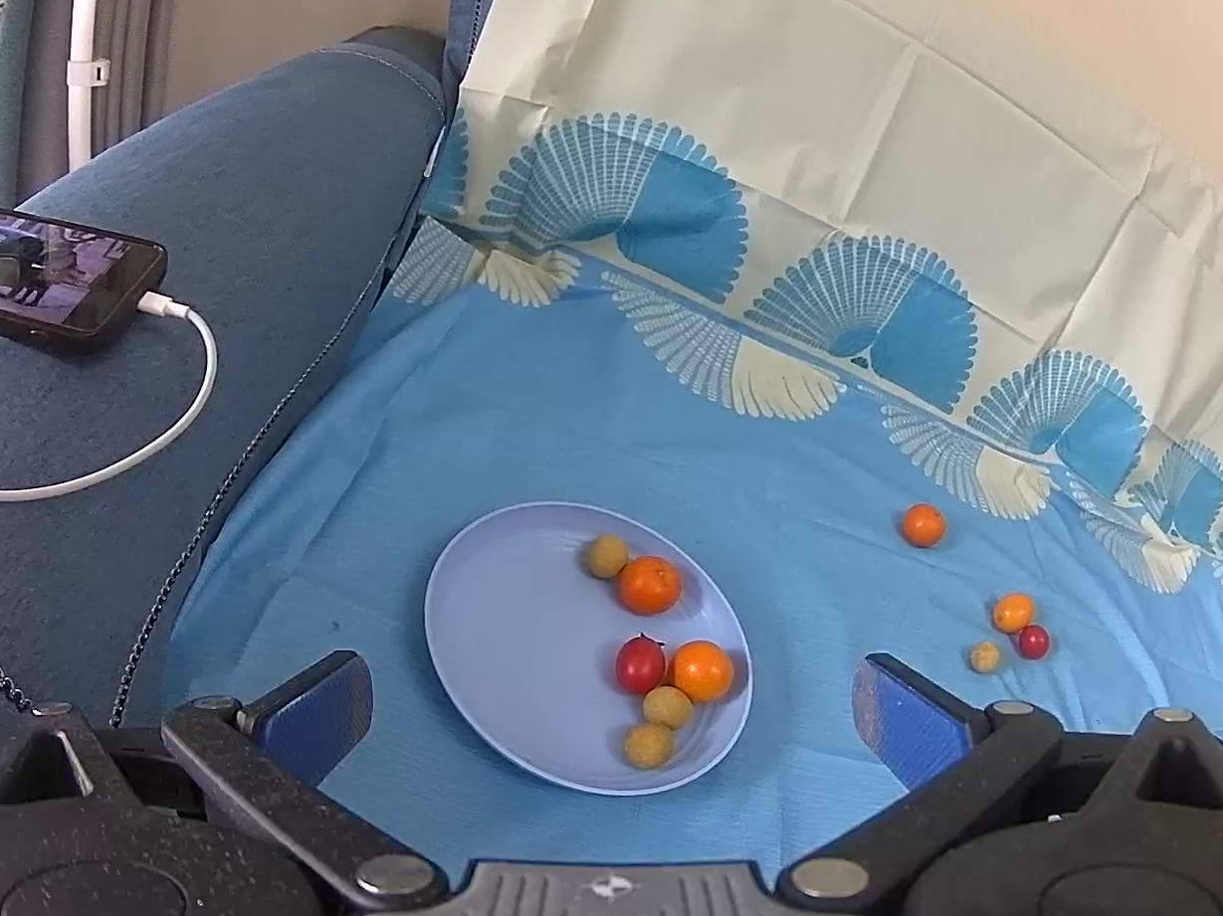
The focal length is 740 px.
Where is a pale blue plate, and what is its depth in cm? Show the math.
Pixel: (499, 612)
Endpoints: (448, 543), (724, 755)
Apparent size = sqrt((724 - 448)^2 + (755 - 543)^2) = 348 px
Actual size ≈ 19.3 cm
Depth = focal length * actual size / apparent size = 740 * 19.3 / 348 = 41.0 cm
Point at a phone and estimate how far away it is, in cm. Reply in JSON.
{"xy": [16, 275], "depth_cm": 22.7}
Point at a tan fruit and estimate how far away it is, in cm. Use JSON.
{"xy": [983, 656], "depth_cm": 52.0}
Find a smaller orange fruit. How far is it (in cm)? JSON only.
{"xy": [1012, 612], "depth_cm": 56.7}
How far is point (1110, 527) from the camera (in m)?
0.760
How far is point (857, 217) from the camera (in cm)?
67.2
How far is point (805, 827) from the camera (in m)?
0.384
